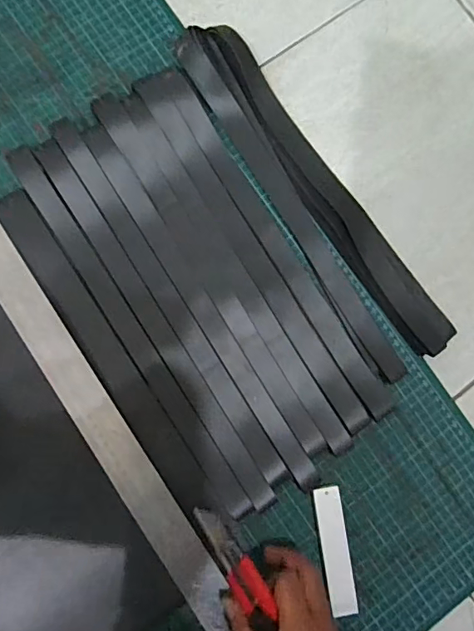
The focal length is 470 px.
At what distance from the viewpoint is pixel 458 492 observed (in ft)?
1.55

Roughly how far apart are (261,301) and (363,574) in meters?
0.28

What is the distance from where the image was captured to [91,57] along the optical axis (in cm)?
47.9

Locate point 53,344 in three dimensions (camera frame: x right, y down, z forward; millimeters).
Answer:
(-169, 27, 433)

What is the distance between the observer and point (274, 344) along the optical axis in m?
0.46

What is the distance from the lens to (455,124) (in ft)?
1.66

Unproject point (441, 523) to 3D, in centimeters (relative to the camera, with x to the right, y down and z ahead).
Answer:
(20.5, 20.8, 46.8)

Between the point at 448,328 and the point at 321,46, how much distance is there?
33.0cm

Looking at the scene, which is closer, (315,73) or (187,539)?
(187,539)

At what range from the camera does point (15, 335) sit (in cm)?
43.4

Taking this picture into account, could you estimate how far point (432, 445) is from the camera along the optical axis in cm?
47.4

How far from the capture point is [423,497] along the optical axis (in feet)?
1.53

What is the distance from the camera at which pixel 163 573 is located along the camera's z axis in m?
0.42

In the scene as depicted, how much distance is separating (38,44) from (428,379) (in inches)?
20.66

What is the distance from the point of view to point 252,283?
463 mm

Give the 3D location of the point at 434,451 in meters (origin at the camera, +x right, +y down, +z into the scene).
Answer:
(0.199, 0.137, 0.473)

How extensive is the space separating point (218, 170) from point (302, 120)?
4.34 inches

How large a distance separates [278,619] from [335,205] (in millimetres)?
381

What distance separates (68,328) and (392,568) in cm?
39.0

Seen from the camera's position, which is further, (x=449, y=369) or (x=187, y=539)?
(x=449, y=369)
